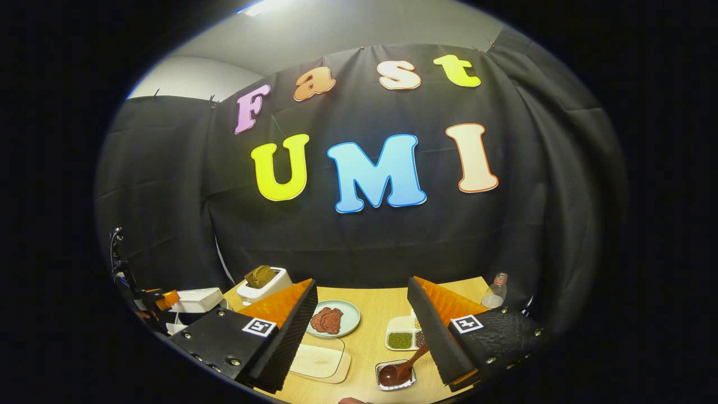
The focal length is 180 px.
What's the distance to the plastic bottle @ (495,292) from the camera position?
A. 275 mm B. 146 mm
A.
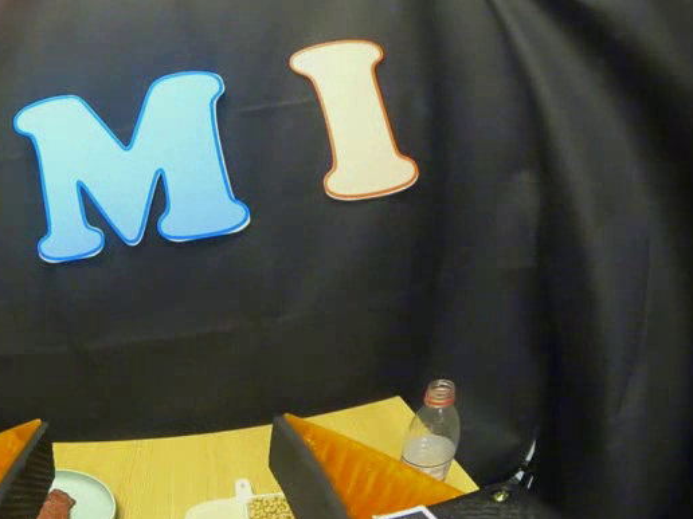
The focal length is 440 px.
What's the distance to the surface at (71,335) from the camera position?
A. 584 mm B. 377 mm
A.
